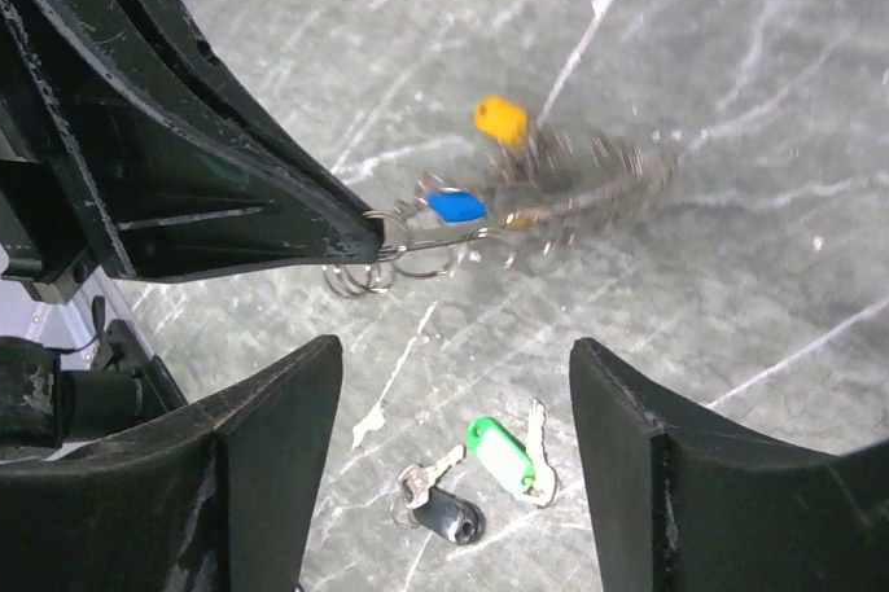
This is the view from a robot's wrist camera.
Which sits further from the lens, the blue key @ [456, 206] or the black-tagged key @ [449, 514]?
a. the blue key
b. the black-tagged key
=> b. the black-tagged key
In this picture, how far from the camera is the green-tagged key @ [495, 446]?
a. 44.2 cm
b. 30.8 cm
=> b. 30.8 cm
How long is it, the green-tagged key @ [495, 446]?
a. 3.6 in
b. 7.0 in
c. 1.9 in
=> c. 1.9 in
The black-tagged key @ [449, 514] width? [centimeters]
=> 2.5 cm
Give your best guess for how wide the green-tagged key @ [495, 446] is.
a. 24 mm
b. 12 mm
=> a. 24 mm
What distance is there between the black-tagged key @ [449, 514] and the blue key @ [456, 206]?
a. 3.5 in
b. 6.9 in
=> b. 6.9 in
